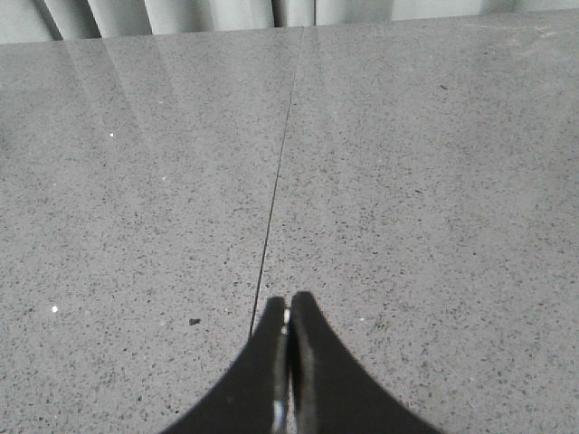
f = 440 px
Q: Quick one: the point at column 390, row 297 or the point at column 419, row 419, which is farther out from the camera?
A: The point at column 390, row 297.
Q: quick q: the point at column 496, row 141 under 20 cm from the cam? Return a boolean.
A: False
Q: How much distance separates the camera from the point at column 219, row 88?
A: 54.1 cm.
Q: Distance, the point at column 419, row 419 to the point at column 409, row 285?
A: 25.7 cm.
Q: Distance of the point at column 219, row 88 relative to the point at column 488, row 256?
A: 36.3 cm.
